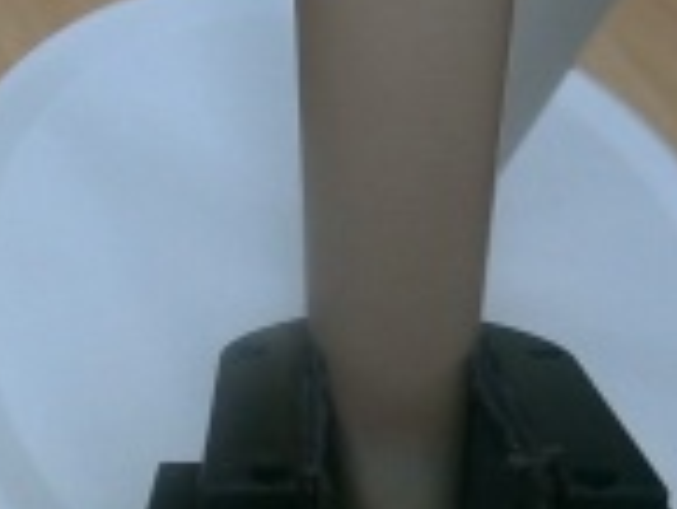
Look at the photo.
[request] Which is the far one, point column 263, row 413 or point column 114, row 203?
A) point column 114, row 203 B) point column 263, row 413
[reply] A
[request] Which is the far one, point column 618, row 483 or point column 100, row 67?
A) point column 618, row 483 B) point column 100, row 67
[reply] B
